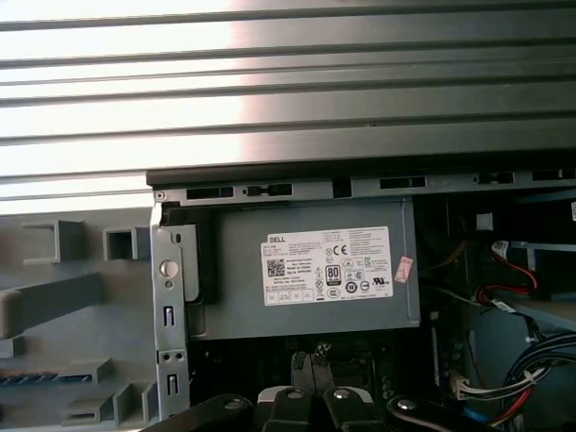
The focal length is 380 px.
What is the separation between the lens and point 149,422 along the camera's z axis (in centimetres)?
33.2

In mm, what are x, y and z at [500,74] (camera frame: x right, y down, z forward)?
(225, -150, 395)

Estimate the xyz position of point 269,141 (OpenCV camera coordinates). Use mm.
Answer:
(-19, -76, 386)

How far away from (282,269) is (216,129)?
8.44 inches

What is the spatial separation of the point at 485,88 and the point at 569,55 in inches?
3.85

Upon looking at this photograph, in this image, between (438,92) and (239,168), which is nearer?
(239,168)

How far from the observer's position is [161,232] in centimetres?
20.9

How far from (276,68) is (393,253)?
0.830 feet

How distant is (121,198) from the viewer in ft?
1.245

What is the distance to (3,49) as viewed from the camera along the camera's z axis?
385 mm

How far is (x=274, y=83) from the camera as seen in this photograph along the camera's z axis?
0.389 m

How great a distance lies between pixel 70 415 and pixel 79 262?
14.4 centimetres

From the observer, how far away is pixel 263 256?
8.76 inches

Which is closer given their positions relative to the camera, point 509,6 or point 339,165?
point 339,165

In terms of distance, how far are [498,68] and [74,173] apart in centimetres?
45.6

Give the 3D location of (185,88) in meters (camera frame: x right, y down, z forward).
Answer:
(-0.106, -0.132, 0.387)

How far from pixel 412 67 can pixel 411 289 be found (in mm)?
268

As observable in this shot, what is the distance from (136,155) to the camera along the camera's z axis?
382 millimetres

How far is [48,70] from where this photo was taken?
15.15 inches

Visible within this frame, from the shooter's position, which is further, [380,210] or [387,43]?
[387,43]

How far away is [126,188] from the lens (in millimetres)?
380
